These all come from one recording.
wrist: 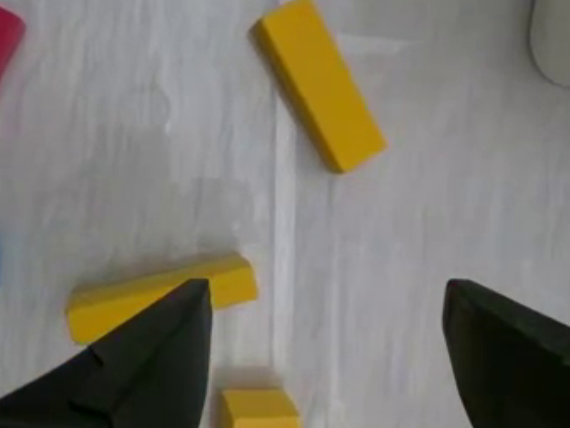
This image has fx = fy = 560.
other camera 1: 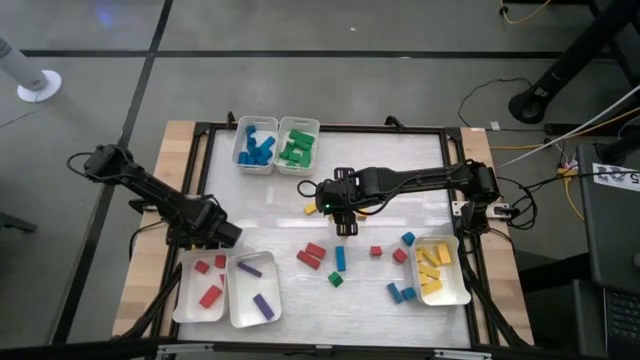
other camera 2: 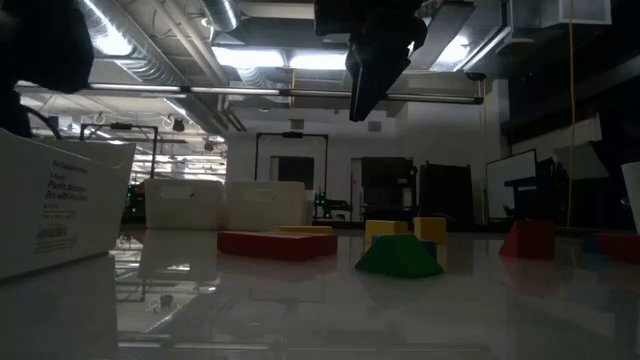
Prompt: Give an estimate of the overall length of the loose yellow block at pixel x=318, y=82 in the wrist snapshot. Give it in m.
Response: 0.075

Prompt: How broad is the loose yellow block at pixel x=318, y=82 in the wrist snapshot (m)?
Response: 0.029

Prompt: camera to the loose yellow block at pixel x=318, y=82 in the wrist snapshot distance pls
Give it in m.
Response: 0.239

